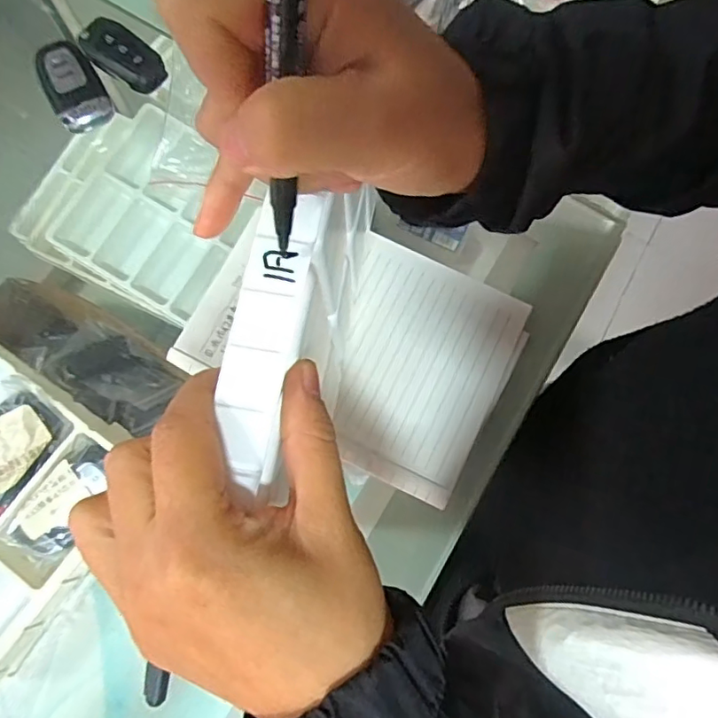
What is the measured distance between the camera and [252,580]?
14.3cm

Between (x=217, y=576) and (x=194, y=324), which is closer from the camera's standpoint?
(x=217, y=576)

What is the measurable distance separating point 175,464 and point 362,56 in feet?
0.394

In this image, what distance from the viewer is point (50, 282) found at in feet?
1.905

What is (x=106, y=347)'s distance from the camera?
0.587 m

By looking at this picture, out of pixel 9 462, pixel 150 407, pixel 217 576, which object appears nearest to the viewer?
pixel 217 576

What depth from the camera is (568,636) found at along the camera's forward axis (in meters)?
0.187

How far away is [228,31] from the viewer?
0.128 metres

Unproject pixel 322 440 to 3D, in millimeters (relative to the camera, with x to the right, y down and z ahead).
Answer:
(-12, 26, 173)

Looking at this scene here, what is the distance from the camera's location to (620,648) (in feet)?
0.558

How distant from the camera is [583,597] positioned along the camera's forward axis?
200mm

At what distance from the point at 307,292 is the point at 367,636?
10.8 cm

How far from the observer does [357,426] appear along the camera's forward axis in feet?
1.126

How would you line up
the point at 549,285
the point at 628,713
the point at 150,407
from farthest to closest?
the point at 150,407, the point at 549,285, the point at 628,713

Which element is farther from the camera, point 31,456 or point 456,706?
point 31,456

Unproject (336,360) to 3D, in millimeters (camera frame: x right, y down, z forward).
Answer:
(-15, 1, 351)

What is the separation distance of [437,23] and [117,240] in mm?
358

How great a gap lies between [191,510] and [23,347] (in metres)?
0.558

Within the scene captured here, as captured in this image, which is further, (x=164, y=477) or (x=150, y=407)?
(x=150, y=407)

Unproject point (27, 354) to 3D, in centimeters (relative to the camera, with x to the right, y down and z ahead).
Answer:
(-36.5, -0.5, 59.3)

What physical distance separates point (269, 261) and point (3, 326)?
55.5cm

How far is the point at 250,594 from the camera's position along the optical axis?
14.3 cm

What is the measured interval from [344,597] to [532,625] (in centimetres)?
9.2
